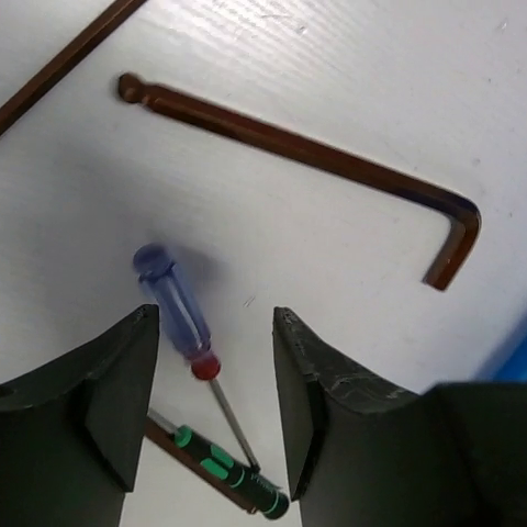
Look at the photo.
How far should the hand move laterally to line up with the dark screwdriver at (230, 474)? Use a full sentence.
Seen from the wrist camera, the dark screwdriver at (230, 474) is offset from the fingertips by 0.2 inches right.
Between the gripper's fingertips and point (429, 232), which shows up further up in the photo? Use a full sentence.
Point (429, 232) is further up in the photo.
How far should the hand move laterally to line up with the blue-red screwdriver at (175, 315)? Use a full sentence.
Seen from the wrist camera, the blue-red screwdriver at (175, 315) is offset from the fingertips by 0.7 inches left.
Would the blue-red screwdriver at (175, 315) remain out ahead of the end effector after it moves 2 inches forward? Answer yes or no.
no
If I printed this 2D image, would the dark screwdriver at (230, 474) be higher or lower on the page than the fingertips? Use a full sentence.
The dark screwdriver at (230, 474) is lower in the 2D image.
